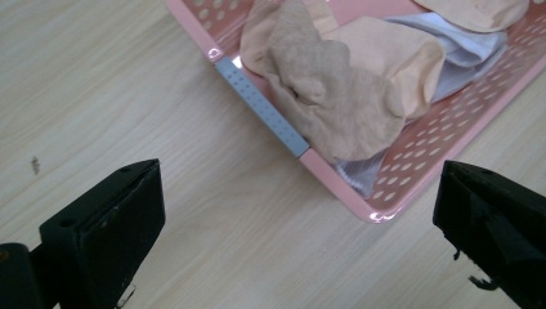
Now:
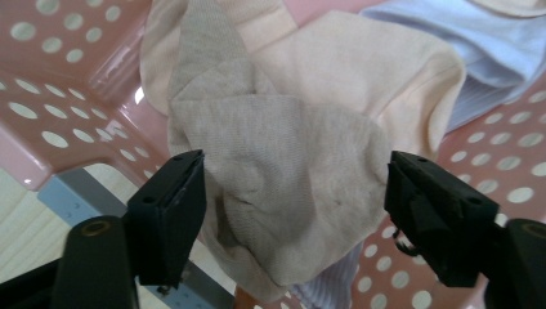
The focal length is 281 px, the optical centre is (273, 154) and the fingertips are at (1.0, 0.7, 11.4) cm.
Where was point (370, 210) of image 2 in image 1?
[385, 135]
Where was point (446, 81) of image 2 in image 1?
[434, 61]
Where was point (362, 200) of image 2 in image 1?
[380, 129]
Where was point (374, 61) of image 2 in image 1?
[389, 45]
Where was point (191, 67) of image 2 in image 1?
[282, 31]
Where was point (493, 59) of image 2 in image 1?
[463, 48]
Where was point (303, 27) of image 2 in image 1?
[344, 25]
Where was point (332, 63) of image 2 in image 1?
[363, 45]
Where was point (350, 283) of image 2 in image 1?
[373, 181]
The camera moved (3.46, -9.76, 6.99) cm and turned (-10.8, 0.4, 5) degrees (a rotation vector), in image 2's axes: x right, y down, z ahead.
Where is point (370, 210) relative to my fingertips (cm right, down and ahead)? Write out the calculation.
Same point in image 1: (385, 135)
Lens distortion: small
With the camera's turn undone = (385, 135) rotated by (10.8, -0.4, -5) degrees = (382, 71)
Parallax in y = 71 − 210 = -139 px
Pixels from centre = 71 − 154 = -83 px
Depth = (focal length × move down − pixels from centre × move ahead) / parallax = (281 × (-9.76) − (-83) × 6.99) / (-139) = (-2742.56 − (-580.17)) / (-139) = -2162.39 / (-139) = 15.6 cm
Right of the camera = (x − centre x) × depth / focal length = (370 − 273) × 15.6 / 281 = 5.4 cm
Down from the camera = (y − centre y) × depth / focal length = (210 − 154) × 15.6 / 281 = 3.1 cm
Offset = (right, down, depth) − fingertips = (5.4, 3.1, 15.6) − (1.0, 0.7, 11.4) = (4.4, 2.4, 4.2) cm
Between the fingers? no
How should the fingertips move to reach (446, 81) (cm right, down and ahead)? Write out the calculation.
Same point in image 1: (434, 61)
Lens distortion: small
With the camera's turn undone = (434, 61) rotated by (10.8, -0.4, -5) degrees = (434, -17)
Parallax in y = -17 − 81 = -98 px
Pixels from centre = -17 − 154 = -171 px
Depth = (focal length × move down − pixels from centre × move ahead) / parallax = (281 × (-9.76) − (-171) × 6.99) / (-98) = (-2742.56 − (-1195.29)) / (-98) = -1547.27 / (-98) = 15.8 cm
Right of the camera = (x − centre x) × depth / focal length = (446 − 273) × 15.8 / 281 = 9.7 cm
Down from the camera = (y − centre y) × depth / focal length = (81 − 154) × 15.8 / 281 = -4.1 cm
Offset = (right, down, depth) − fingertips = (9.7, -4.1, 15.8) − (1.0, 0.7, 11.4) = (8.7, -4.8, 4.4) cm
Between the fingers? no
